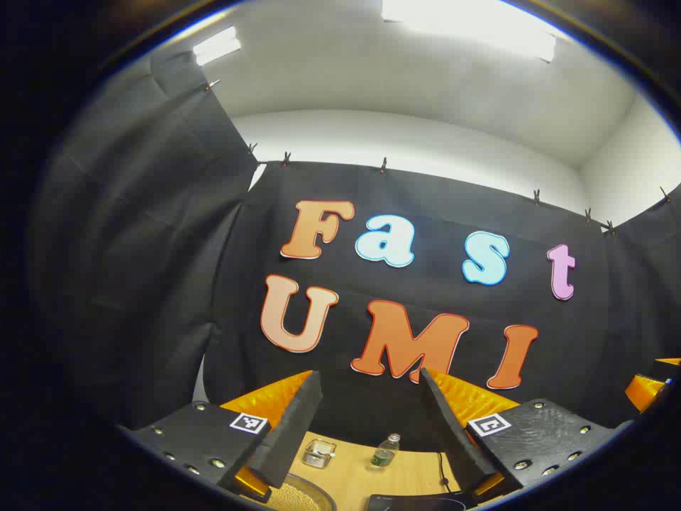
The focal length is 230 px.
1. How far from the camera would you say the surface at (178,222) is in inches? Leave out the unit.
27.6
2. How far from the camera would you say the surface at (174,240) is in inches? Leave out the unit.
27.1
3. How far from the camera would you say the surface at (298,253) is in inches? Leave out the unit.
35.8
4. How far from the camera would you say the surface at (201,264) is in inches? Leave out the unit.
32.7
5. How far from the camera would you say the surface at (303,294) is in inches? Leave out the unit.
32.4
6. How far from the camera would you say the surface at (218,383) is in inches? Leave out the unit.
28.9
7. Depth reading at the surface at (461,252) in inches? Leave out the unit.
29.6
8. Distance from the surface at (303,294) to the surface at (298,253) in inches? Leave out the unit.
7.8
